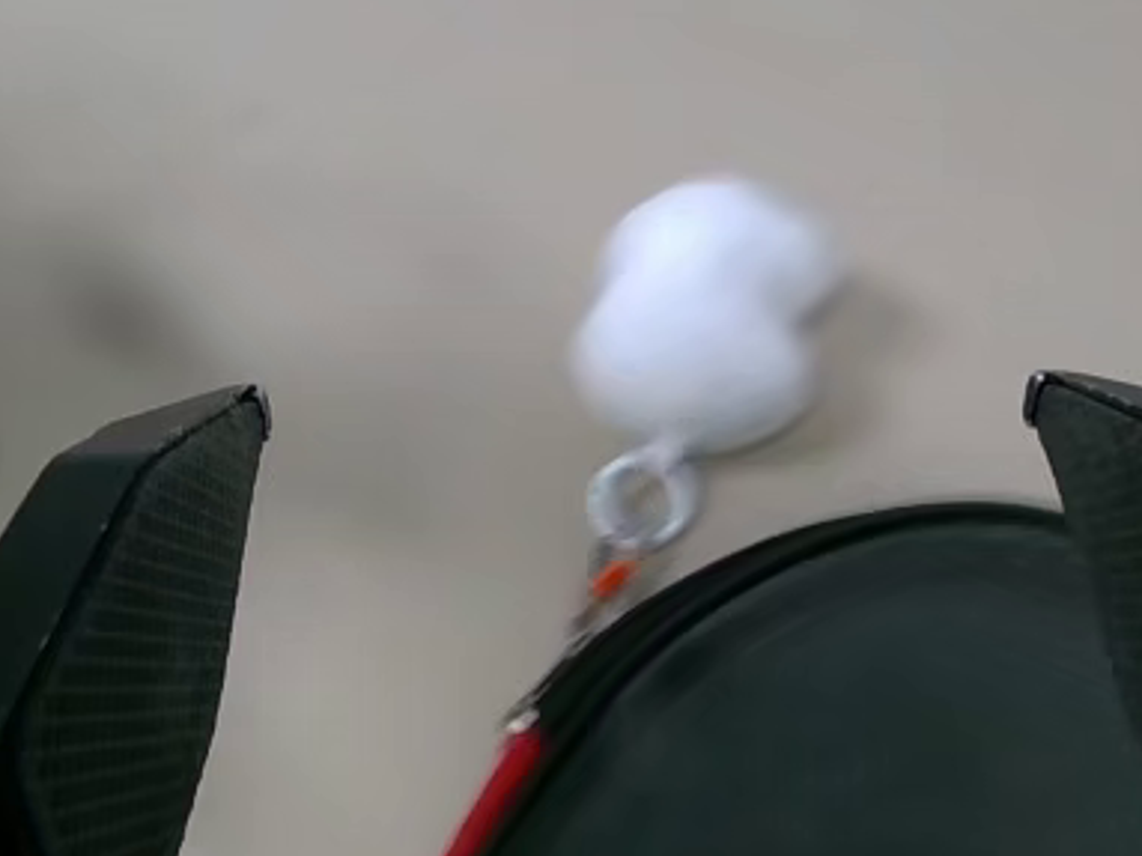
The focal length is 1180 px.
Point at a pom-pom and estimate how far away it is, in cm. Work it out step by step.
Position in the image: (717, 308)
Edges: (669, 437), (751, 184)
Apparent size = sqrt((751 - 669)**2 + (437 - 184)**2) = 266 px
True size ~ 6.7 cm
Depth = focal length * true size / apparent size = 1180 * 6.7 / 266 = 29.7 cm
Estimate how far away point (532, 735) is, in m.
0.24
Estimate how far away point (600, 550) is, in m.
0.28
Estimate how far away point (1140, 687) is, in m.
0.09
